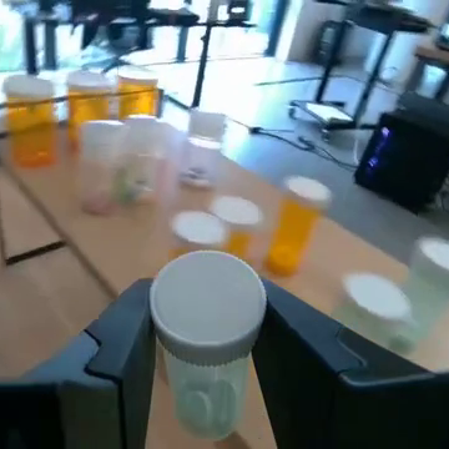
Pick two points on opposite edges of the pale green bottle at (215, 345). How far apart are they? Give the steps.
Physical size ~ 2.1 cm
Opposite edges: (155, 331), (249, 354)
Size in pixels = sqrt((249 - 155)**2 + (354 - 331)**2) = 97 px
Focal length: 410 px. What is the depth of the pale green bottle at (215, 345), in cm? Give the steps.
Distance from the camera = focal length * physical size / size in pixels = 410 * 2.1 / 97 = 8.9 cm
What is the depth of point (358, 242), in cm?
30.7
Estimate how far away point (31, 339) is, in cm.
37.3
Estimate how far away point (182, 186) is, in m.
0.344
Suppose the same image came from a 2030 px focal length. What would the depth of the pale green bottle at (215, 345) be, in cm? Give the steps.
Distance from the camera = focal length * physical size / size in pixels = 2030 * 2.1 / 97 = 43.9 cm
